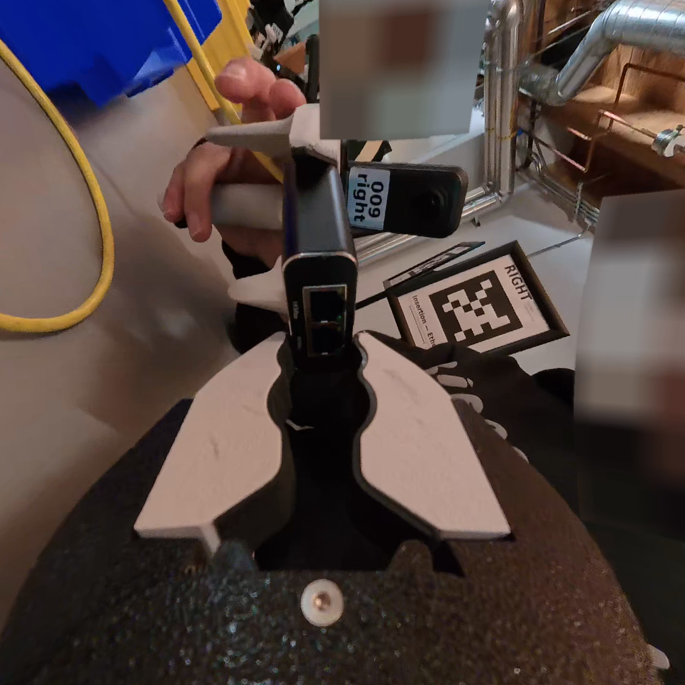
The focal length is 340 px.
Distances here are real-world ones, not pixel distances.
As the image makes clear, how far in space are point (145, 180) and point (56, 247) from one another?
149 millimetres

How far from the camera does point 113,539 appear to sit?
56 mm

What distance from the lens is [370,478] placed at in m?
0.07

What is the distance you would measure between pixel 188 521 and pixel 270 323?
0.28 metres

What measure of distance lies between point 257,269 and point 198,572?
230mm

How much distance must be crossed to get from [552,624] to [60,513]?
0.17 meters

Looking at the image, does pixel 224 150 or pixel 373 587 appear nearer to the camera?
pixel 373 587

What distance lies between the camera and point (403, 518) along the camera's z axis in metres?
0.06

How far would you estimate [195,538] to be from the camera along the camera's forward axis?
5.8 centimetres

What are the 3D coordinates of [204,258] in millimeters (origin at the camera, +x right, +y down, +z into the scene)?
(-143, -85, 353)

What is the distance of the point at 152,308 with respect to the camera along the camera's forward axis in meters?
0.24

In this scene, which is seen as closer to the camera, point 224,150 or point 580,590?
point 580,590

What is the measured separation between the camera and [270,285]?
19.1cm

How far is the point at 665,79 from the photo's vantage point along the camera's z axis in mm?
2851

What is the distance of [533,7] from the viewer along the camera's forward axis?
3.04 metres

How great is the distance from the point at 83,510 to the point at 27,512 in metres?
0.10

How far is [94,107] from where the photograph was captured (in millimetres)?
265

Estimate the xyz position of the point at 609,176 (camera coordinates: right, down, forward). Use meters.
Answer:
(2.299, -1.432, 3.247)

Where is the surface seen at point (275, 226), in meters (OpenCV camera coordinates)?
(-0.042, -0.071, 0.216)

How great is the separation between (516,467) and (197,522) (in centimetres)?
6.6

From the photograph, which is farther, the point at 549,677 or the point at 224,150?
the point at 224,150
